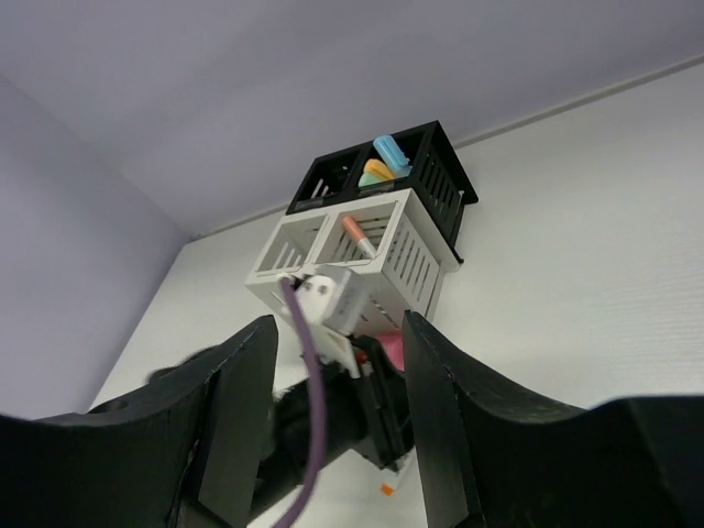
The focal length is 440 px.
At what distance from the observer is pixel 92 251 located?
860 millimetres

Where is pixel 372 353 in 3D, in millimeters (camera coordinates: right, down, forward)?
(13, 61, 308)

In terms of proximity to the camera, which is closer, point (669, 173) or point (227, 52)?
point (669, 173)

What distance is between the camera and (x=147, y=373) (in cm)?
74.5

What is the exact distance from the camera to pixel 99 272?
864mm

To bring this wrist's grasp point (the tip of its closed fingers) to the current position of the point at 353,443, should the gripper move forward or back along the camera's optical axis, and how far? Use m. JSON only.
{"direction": "forward", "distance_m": 0.159}

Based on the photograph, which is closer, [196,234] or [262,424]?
[262,424]

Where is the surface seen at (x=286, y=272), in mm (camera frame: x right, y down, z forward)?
(-71, 5, 458)

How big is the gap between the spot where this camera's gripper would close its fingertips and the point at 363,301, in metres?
0.153

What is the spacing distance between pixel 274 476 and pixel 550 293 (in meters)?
0.305

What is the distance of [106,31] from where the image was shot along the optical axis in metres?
0.685

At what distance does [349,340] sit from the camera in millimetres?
324

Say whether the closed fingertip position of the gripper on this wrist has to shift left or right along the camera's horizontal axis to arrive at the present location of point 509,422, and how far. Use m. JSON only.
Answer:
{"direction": "right", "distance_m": 0.023}

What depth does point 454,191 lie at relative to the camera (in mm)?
531

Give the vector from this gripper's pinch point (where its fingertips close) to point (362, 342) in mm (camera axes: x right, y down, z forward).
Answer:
(11, 36, 168)

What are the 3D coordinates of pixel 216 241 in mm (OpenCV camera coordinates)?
(-299, -56, 941)

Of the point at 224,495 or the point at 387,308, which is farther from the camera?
the point at 387,308

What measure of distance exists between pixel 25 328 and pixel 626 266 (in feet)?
2.931

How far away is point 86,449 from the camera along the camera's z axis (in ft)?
0.149

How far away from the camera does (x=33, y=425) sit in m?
0.041

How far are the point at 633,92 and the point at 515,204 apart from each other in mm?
208

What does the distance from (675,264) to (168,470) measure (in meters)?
0.438

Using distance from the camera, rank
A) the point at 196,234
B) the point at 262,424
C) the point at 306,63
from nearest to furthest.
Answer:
the point at 262,424
the point at 306,63
the point at 196,234

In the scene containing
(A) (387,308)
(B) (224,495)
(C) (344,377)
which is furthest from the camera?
(A) (387,308)

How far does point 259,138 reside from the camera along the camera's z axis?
0.787 metres

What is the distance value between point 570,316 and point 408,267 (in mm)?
155

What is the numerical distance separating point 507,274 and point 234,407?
41.5cm
